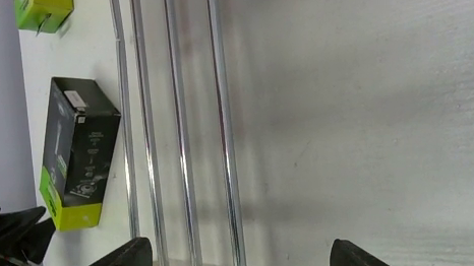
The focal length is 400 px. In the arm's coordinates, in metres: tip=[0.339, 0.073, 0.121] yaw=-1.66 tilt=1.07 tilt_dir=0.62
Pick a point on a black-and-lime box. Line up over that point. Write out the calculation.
Black-and-lime box: pixel (83, 120)
Going straight down, the gripper lands at: (395, 206)
Offset right in the picture: about -0.352 m
Offset up in the picture: about 0.055 m
Picture right, in the arm's axes = (cos(yaw), sin(yaw)) = (cos(-1.66), sin(-1.66)) = (-0.089, -0.996)
Picture up, in the arm's axes = (-sin(yaw), cos(yaw)) = (0.996, -0.089)
Move = offset right * picture right + offset up * picture up = -0.352 * (-0.089, -0.996) + 0.055 * (0.996, -0.089) = (0.086, 0.346) m
Goal = tip + move = (0.339, 0.073) + (0.086, 0.346) = (0.425, 0.419) m
Distance to move = sqrt(0.086^2 + 0.346^2) = 0.357 m
Already lined up (within 0.02 m)? 0.357 >= 0.02, so no
